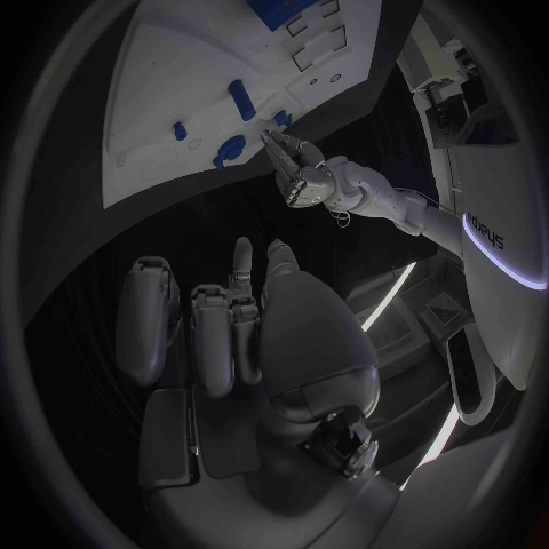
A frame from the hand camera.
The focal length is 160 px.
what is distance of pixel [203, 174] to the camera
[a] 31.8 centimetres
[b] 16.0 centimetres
[a]
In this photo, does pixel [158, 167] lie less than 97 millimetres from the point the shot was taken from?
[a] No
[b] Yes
[a]
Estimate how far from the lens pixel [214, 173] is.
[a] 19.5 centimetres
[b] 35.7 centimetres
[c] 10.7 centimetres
[b]
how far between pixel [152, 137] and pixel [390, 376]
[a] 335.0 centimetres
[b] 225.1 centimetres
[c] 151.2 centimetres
[a]
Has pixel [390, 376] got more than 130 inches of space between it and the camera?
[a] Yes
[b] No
[b]
